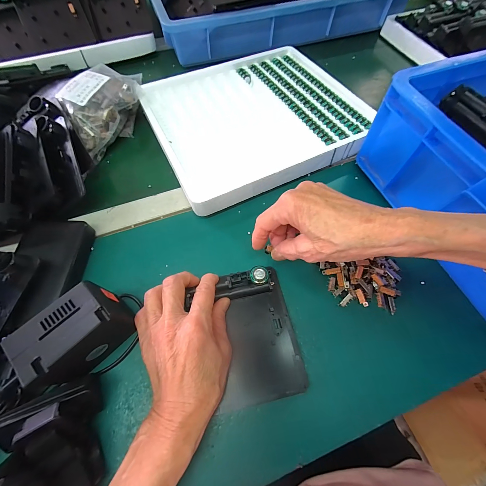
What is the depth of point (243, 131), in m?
0.360
